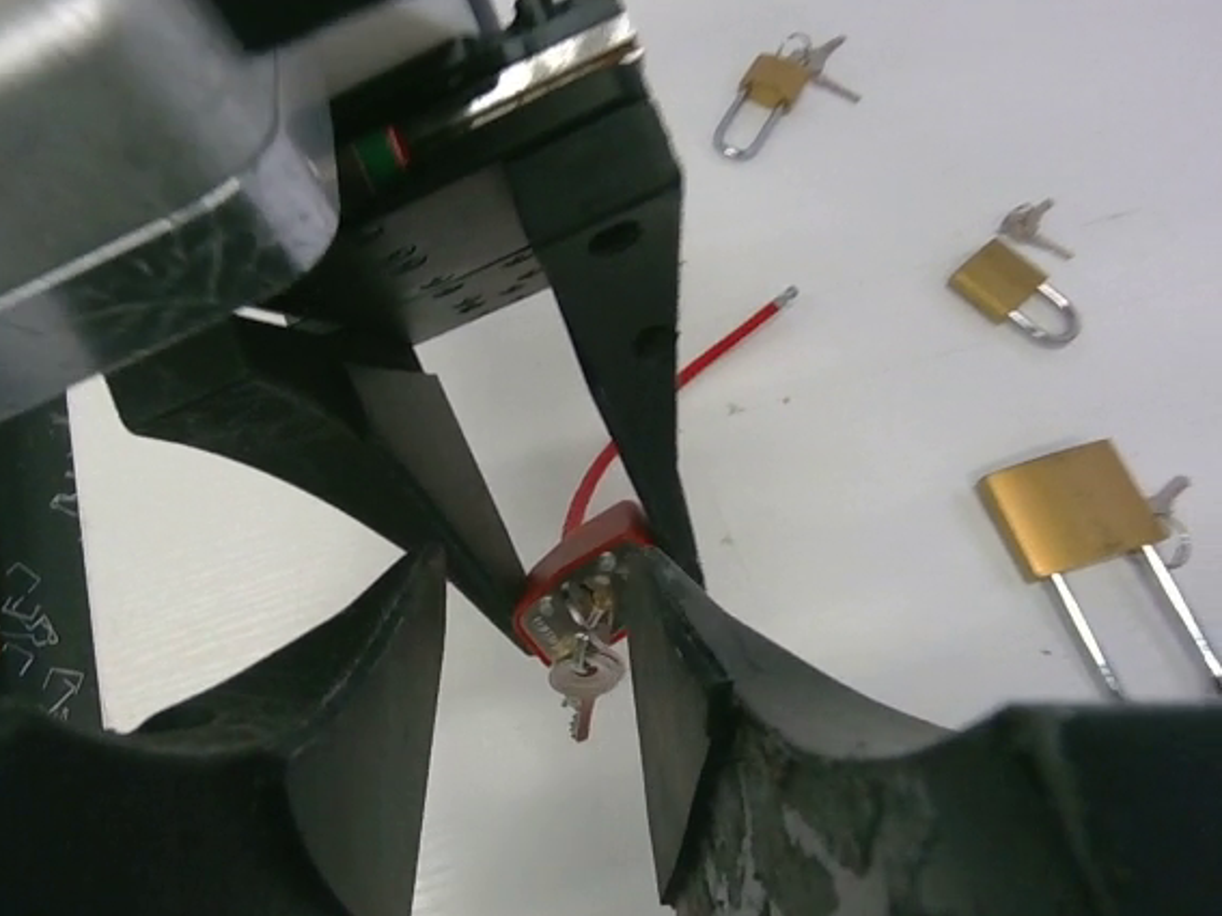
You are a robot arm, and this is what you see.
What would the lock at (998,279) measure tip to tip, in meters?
Roughly 0.059 m at its longest.
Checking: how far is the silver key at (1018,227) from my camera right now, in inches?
16.4 in from the camera.
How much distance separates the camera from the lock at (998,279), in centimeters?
The camera is 38.9 cm from the lock at (998,279).
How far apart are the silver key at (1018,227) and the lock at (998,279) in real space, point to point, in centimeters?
I'd say 4.8 cm.
